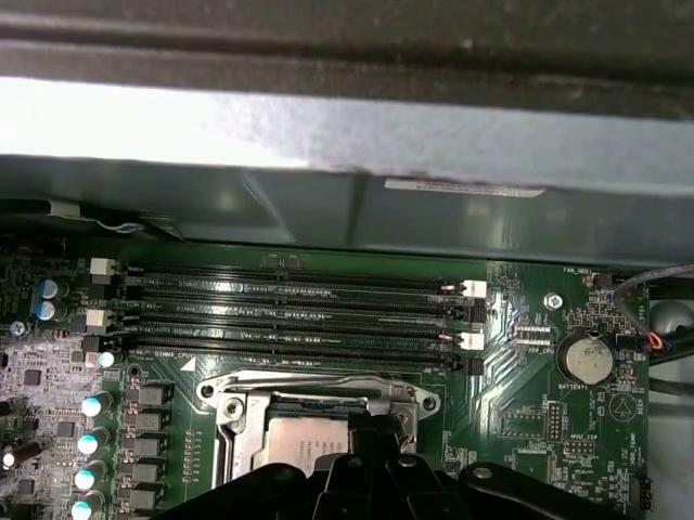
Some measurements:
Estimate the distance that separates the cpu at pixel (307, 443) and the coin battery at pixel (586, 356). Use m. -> About 0.122 m
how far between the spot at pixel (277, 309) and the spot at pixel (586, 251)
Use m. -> About 0.125 m
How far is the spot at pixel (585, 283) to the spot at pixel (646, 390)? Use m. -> About 0.054 m
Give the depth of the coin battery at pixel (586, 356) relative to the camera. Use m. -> About 0.179 m
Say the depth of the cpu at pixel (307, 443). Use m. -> About 0.173 m
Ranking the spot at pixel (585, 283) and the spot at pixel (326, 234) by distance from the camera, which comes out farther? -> The spot at pixel (585, 283)
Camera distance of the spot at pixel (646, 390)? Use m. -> About 0.185 m
